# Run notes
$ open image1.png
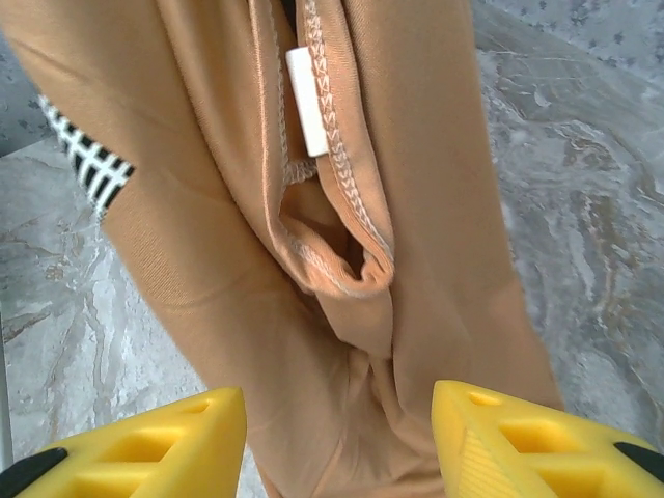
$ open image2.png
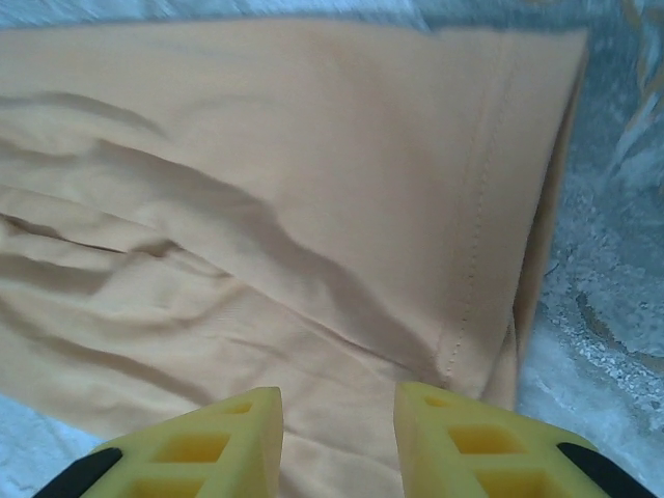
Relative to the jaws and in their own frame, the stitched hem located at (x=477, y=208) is 4.4 cm to the right, 3.0 cm up and 4.8 cm forward.
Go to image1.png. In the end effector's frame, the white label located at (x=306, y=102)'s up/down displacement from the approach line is 6.2 cm up.
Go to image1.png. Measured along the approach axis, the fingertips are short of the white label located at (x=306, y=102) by 3.7 cm.
